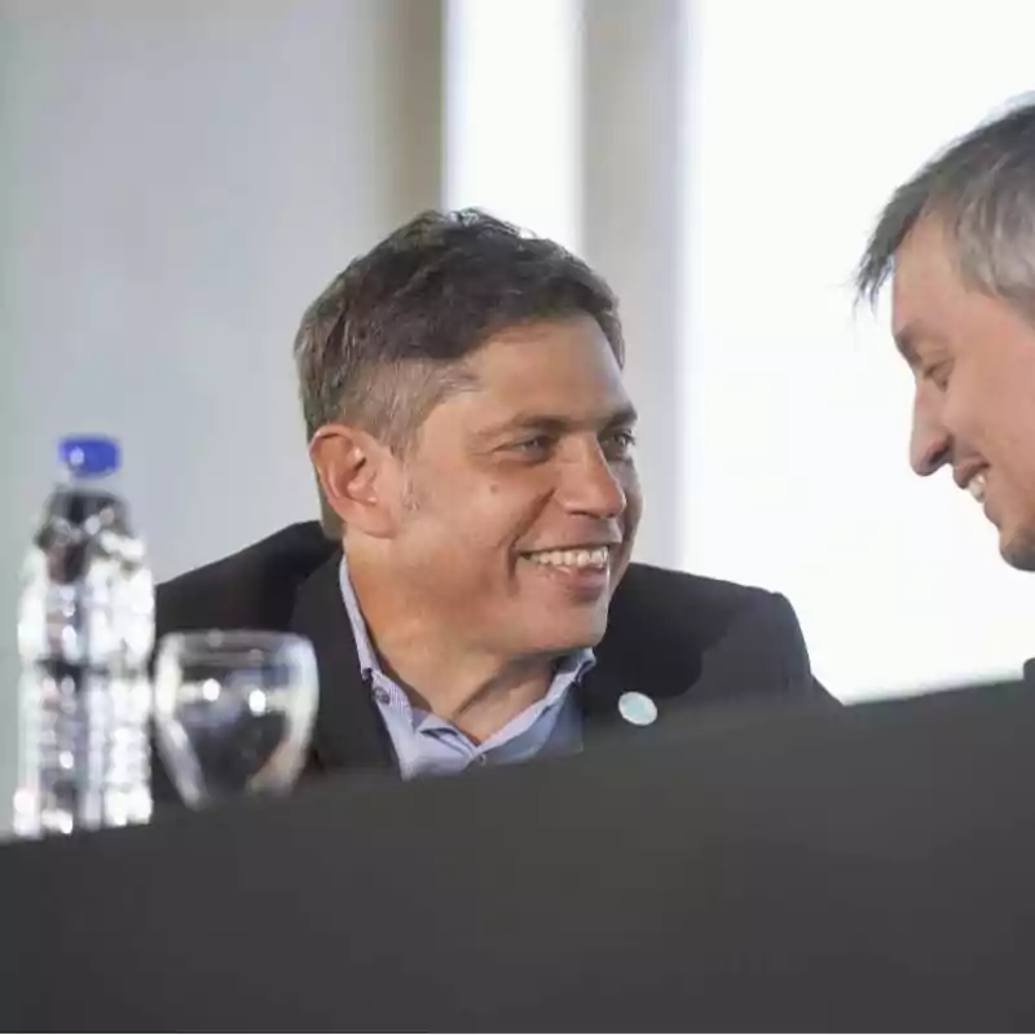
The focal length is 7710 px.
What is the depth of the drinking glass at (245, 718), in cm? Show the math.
Edges: (235, 629), (235, 799)
True span ≈ 7.8 cm
Span in pixels = 799 - 629 = 170 px
Depth = focal length · true span / span in pixels = 7710 · 7.8 / 170 = 353.8 cm
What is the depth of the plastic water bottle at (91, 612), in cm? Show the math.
Edges: (89, 435), (81, 830)
True span ≈ 19.5 cm
Span in pixels = √((89 - 81)² + (830 - 435)²) = 395 px
Depth = focal length · true span / span in pixels = 7710 · 19.5 / 395 = 380.6 cm
